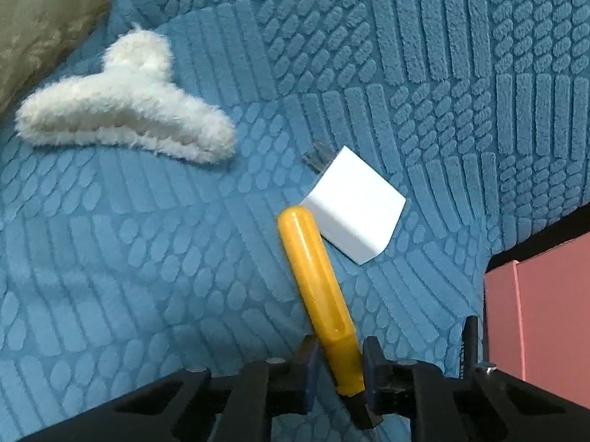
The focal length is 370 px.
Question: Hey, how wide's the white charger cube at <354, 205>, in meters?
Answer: 0.052 meters.

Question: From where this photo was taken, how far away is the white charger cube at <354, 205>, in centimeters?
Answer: 19.5 centimeters.

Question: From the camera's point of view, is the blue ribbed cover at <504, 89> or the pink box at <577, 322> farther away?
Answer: The pink box.

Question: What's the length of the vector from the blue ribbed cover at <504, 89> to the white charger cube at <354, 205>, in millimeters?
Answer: 110 millimeters.

